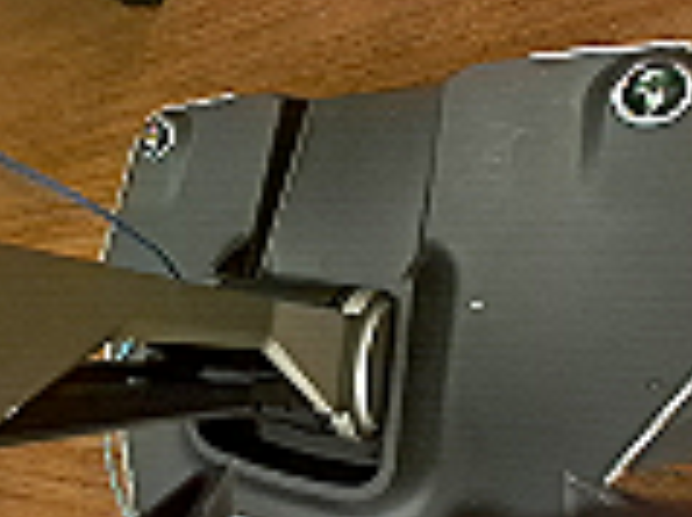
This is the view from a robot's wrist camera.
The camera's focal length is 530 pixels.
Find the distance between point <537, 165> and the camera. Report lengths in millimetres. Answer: I'd estimate 457 mm.
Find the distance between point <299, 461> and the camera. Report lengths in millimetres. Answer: I'd estimate 466 mm.
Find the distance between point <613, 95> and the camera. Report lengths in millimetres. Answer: I'd estimate 440 mm.
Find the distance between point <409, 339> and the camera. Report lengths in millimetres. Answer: I'd estimate 429 mm.
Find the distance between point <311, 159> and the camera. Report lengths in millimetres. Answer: I'd estimate 606 mm.
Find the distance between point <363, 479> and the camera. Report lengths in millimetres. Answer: I'd estimate 420 mm.
